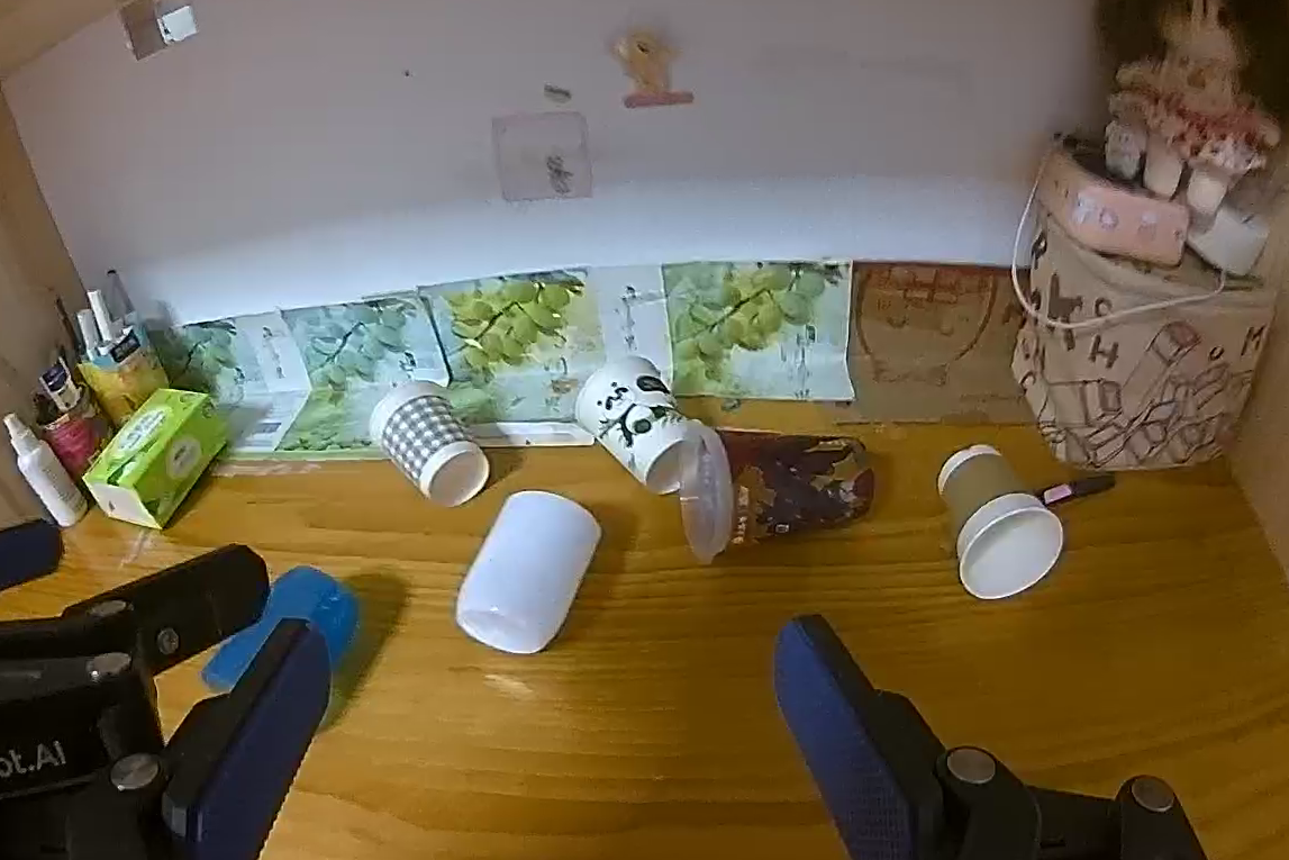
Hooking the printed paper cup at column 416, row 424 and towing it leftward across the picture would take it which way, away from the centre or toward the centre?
away from the centre
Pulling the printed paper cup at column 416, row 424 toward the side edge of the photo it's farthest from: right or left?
right
